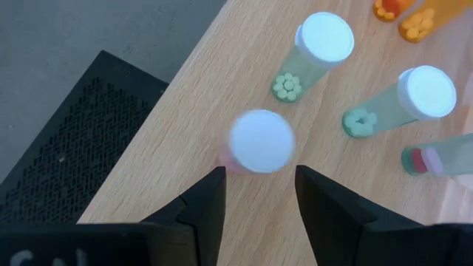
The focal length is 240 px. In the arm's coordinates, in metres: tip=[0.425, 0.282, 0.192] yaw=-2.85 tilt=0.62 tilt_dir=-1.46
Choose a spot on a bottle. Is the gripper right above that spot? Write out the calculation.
Bottle: at (324, 40)
Spot straight below the gripper: (261, 176)
Error right in the picture ≈ 0.026 m
Error up in the picture ≈ 0.059 m
Picture right, in the arm's axes = (cos(yaw), sin(yaw)) = (cos(-2.85), sin(-2.85)) = (-0.958, -0.287)
Picture up, in the arm's axes = (-sin(yaw), cos(yaw)) = (0.287, -0.958)
Move = error right × picture right + error up × picture up = 0.026 × (-0.958, -0.287) + 0.059 × (0.287, -0.958) = (-0.008, -0.064) m
Target = tip + move = (0.425, 0.282) + (-0.008, -0.064) = (0.417, 0.218) m
Distance to move = √((-0.008)² + (-0.064)²) = 0.064 m
Lined up (within 0.02 m)? 0.064 ≥ 0.02, so no
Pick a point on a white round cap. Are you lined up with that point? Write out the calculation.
White round cap: at (426, 87)
Spot straight below the gripper: (261, 176)
Error right in the picture ≈ 0.076 m
Error up in the picture ≈ 0.040 m
Picture right, in the arm's axes = (cos(yaw), sin(yaw)) = (cos(-2.85), sin(-2.85)) = (-0.958, -0.287)
Picture up, in the arm's axes = (-sin(yaw), cos(yaw)) = (0.287, -0.958)
Move = error right × picture right + error up × picture up = 0.076 × (-0.958, -0.287) + 0.040 × (0.287, -0.958) = (-0.061, -0.060) m
Target = tip + move = (0.425, 0.282) + (-0.061, -0.060) = (0.364, 0.222) m
Distance to move = √((-0.061)² + (-0.060)²) = 0.086 m
Lined up (within 0.02 m)? 0.086 ≥ 0.02, so no
